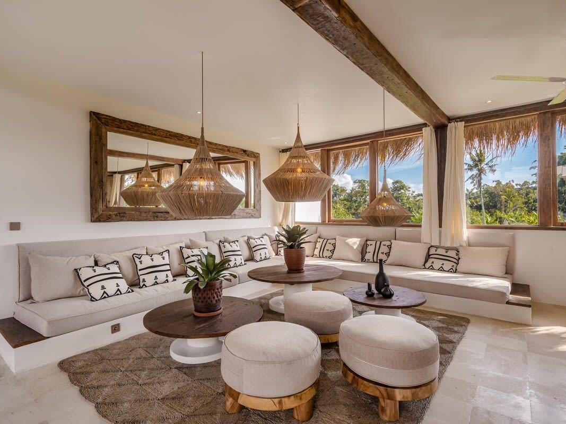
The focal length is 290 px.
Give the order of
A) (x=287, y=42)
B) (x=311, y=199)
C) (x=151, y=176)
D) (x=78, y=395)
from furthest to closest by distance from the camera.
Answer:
(x=151, y=176) > (x=311, y=199) > (x=287, y=42) > (x=78, y=395)

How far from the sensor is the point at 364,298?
294cm

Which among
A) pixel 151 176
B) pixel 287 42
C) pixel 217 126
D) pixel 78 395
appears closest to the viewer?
pixel 78 395

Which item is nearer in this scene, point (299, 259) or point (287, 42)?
point (287, 42)

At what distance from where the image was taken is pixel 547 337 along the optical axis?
9.71 ft

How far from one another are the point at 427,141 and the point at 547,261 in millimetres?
2292

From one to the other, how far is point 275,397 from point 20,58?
356cm

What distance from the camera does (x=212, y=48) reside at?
254 centimetres

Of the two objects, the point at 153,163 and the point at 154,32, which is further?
the point at 153,163

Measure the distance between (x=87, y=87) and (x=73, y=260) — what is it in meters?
1.96

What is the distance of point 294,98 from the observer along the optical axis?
3.69 metres

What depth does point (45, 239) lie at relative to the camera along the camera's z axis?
3.14 m

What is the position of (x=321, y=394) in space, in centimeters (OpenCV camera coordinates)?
(27, 128, 207)

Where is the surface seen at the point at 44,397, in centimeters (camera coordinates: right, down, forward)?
(-168, 130, 205)

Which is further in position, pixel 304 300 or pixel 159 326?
pixel 304 300

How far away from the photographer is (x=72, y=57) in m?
2.67

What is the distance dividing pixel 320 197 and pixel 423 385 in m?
2.07

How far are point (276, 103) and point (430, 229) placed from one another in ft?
10.1

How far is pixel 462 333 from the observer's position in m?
3.08

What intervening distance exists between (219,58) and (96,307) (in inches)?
102

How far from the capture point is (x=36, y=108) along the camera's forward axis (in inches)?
122

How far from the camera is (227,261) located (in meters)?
2.45

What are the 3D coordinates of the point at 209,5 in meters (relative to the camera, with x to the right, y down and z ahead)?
(-0.50, -1.42, 2.02)
